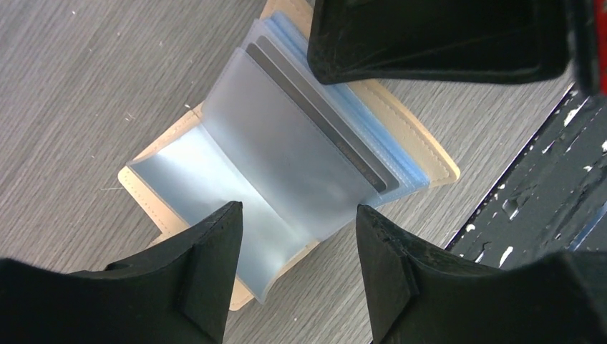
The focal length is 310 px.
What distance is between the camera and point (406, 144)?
0.125 meters

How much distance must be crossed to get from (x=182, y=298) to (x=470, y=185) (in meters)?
0.172

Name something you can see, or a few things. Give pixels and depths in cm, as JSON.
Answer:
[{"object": "tan card holder", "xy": [429, 147], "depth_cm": 12.3}, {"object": "black base plate", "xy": [545, 194], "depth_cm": 18.7}]

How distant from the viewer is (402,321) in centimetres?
8.0

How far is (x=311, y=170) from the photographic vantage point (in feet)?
0.494

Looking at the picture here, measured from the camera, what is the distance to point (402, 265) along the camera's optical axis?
79 mm

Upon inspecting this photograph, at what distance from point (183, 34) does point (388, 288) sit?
0.539ft

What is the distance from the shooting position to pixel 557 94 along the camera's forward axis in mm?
182

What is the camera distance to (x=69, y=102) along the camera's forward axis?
17.1 centimetres

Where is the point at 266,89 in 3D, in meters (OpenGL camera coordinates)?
(-0.016, 0.037, -0.136)

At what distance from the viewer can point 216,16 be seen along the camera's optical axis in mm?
171

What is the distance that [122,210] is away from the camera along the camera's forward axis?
0.177 metres

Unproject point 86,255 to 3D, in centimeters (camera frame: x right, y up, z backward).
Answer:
(-12.6, -4.7, -17.8)

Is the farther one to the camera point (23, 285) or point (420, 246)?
point (420, 246)

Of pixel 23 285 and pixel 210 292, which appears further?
pixel 210 292

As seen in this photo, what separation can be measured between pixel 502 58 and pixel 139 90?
172 mm

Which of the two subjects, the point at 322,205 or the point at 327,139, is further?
the point at 322,205

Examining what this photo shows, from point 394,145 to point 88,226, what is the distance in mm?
174
